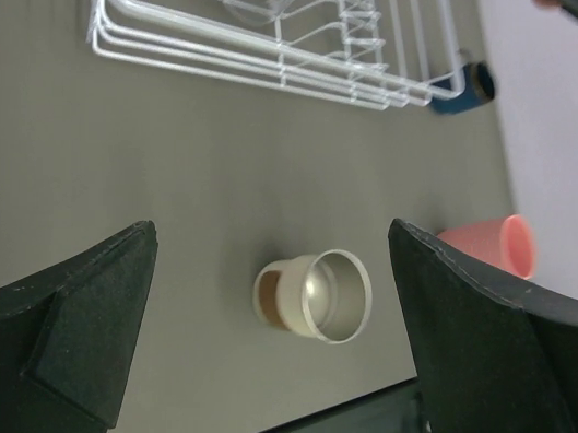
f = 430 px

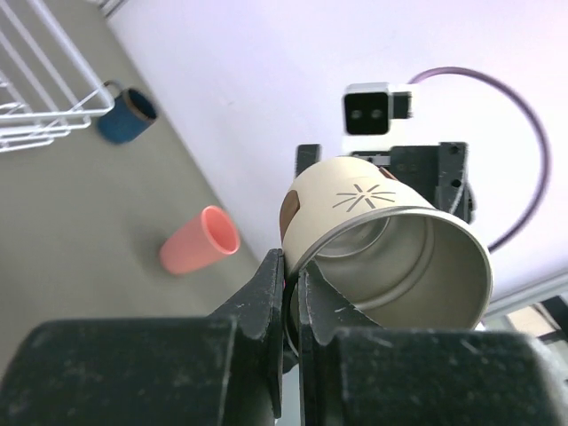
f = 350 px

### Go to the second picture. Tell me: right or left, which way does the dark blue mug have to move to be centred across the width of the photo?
right

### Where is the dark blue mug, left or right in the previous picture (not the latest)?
right

